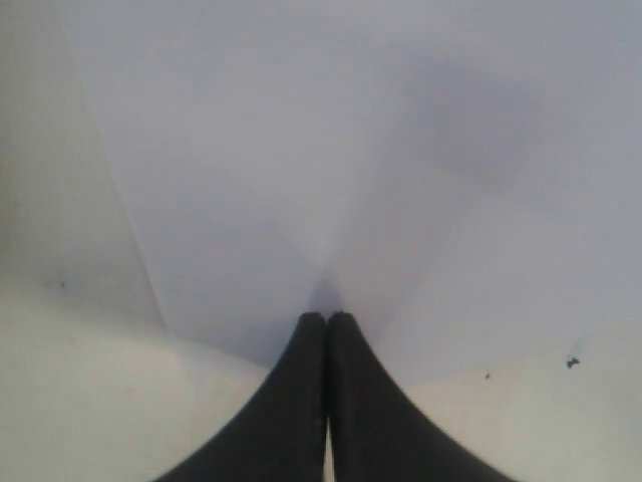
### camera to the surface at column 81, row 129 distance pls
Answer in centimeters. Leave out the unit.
11.2

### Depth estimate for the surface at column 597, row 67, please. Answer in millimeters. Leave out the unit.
119

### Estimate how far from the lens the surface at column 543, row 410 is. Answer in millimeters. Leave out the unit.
132

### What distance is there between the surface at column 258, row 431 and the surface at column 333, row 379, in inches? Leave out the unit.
0.9

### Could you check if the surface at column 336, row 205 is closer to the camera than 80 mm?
nope

